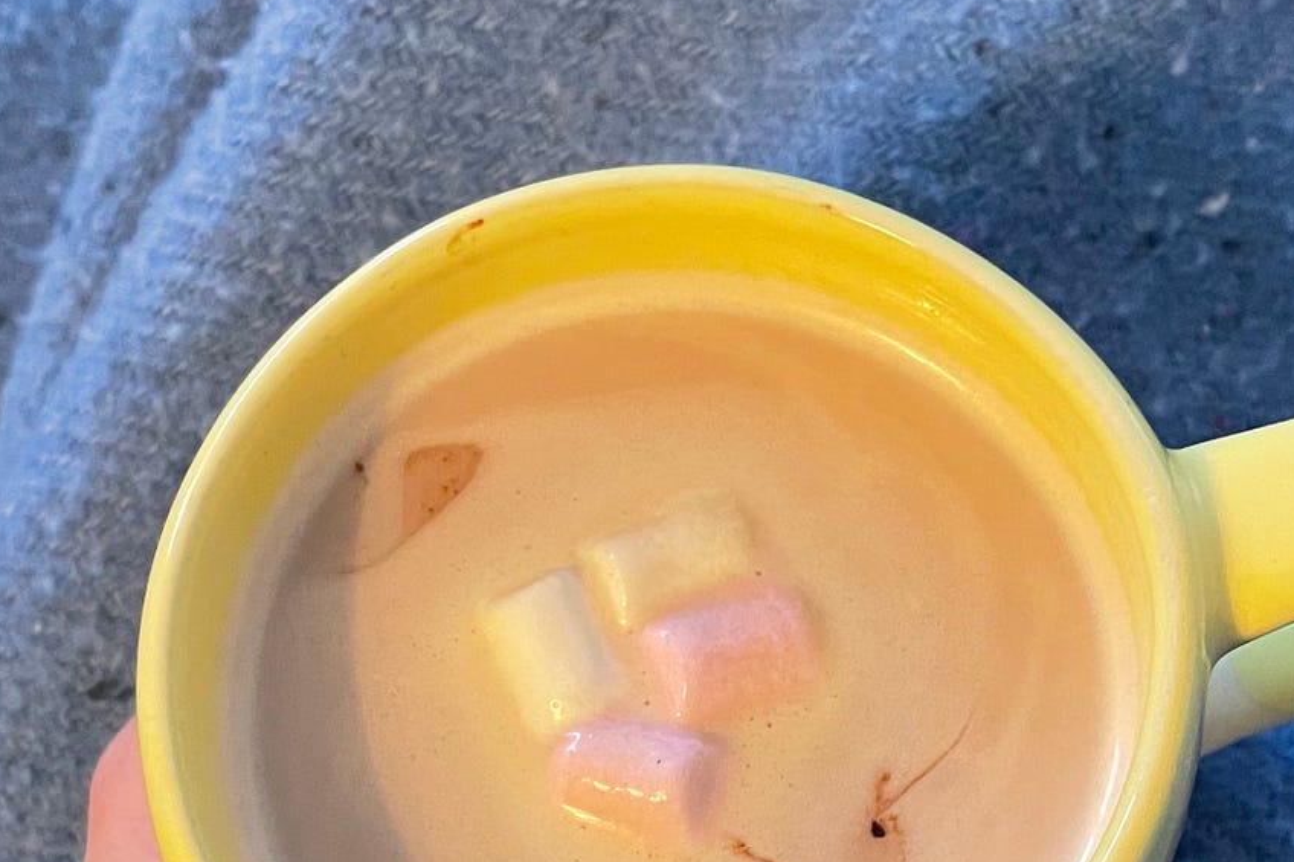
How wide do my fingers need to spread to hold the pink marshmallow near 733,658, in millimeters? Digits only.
12
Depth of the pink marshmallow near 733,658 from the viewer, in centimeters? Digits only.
30.1
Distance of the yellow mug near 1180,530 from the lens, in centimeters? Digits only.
28.8
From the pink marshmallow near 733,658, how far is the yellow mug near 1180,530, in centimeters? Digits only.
4.4
